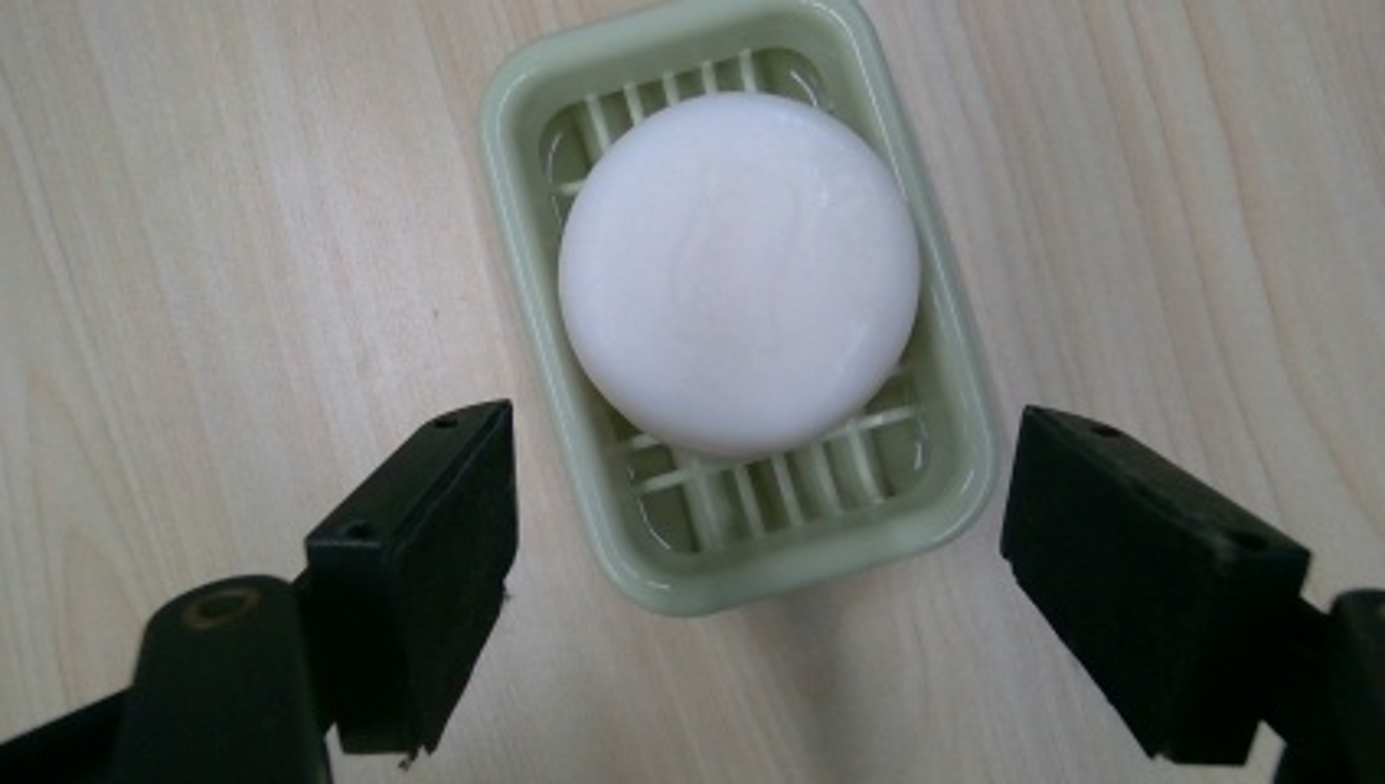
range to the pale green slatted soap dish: 0.142m
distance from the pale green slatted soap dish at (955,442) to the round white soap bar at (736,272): 0.058m
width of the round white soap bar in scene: 0.063m
